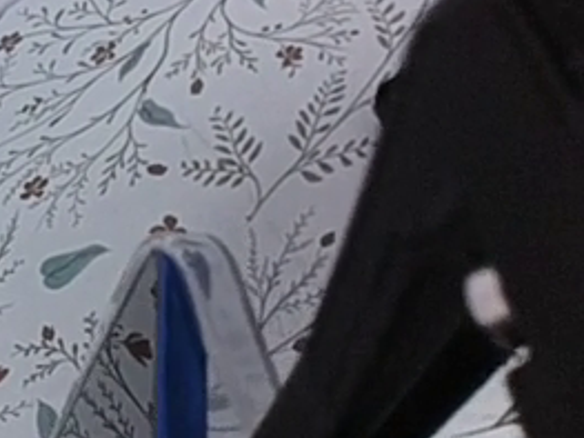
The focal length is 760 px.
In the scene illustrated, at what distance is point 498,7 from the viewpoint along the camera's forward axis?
0.151 ft

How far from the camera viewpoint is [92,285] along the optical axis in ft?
1.011

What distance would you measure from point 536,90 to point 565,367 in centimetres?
1.7

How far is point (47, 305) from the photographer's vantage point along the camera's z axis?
30.7 cm

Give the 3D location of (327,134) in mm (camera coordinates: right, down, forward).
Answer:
(16, -36, 325)

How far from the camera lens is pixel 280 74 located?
0.352m

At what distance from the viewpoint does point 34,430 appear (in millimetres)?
274

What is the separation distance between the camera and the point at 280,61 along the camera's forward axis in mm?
357

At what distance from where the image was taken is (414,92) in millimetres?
55

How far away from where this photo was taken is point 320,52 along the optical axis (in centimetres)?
35.4

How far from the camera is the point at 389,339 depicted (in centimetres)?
6.6

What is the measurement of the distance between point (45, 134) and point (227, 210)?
0.383ft

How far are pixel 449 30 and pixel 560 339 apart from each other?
0.021m

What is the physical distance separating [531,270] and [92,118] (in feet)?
1.124

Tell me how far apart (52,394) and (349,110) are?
17.4 centimetres

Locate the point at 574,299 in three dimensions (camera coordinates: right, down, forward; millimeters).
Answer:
(17, 5, 44)

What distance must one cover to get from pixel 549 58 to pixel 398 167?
0.056 ft

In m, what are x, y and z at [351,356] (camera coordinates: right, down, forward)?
(0.006, 0.012, 0.069)
